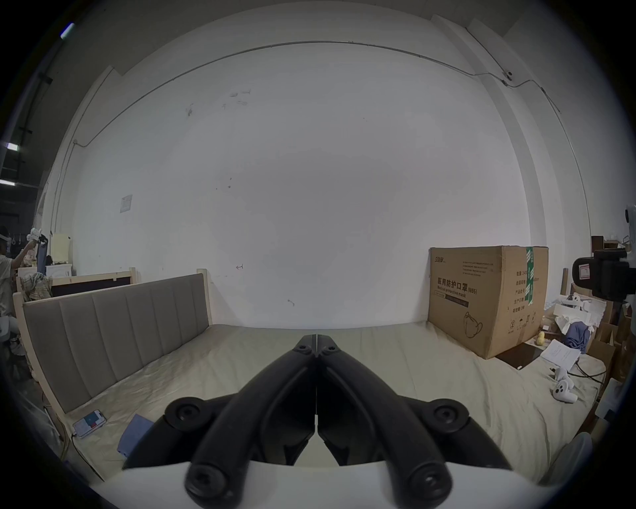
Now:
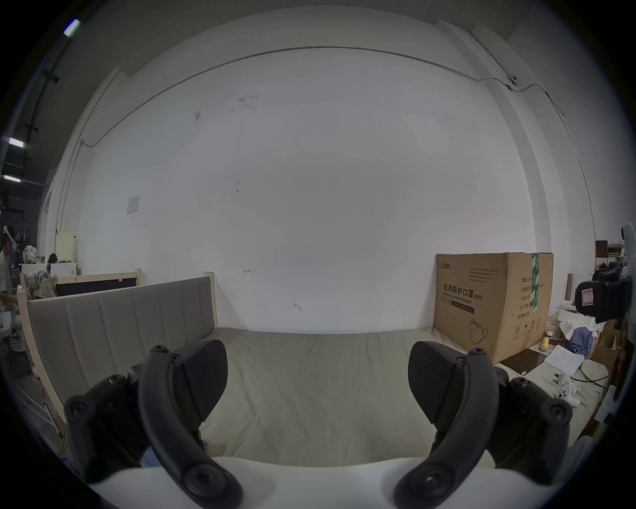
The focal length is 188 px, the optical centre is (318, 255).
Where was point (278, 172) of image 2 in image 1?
[269, 167]
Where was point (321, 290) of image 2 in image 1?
[314, 284]
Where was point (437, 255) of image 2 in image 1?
[431, 249]
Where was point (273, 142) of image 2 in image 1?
[265, 137]
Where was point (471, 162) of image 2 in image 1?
[465, 156]
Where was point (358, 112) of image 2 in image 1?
[350, 106]
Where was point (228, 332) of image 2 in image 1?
[222, 329]
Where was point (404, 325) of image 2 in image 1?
[398, 319]
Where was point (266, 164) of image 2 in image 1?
[258, 160]
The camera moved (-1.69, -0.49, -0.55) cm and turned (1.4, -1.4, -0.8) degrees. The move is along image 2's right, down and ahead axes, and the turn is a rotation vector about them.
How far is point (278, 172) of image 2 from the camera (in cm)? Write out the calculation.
Match in image 1: (269, 167)
Lens distortion: too large to triangulate
Depth by eye ≈ 116.2 cm
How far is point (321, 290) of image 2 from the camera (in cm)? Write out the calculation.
Match in image 1: (314, 284)
Lens distortion: small
Corrected for the turn = (314, 284) rotated by (-1.4, 1.4, 0.8) degrees = (318, 289)
Parallax in x = 318 − 321 = -3 px, too small to triangulate
Depth by eye ≈ 114.3 cm
